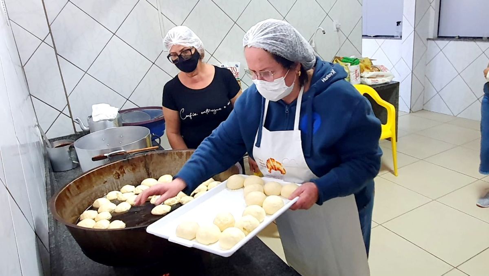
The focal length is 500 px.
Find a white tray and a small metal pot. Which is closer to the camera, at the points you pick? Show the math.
White tray: at (208, 215), depth: about 145.4 cm
Small metal pot: at (62, 155), depth: about 233.6 cm
Depths: 145.4 < 233.6
Answer: white tray
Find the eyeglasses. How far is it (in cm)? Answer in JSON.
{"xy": [261, 75], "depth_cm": 152.5}
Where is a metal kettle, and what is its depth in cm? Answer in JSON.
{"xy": [99, 124], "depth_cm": 243.4}
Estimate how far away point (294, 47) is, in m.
1.503
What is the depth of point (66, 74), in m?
2.780
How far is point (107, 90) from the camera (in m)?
2.932
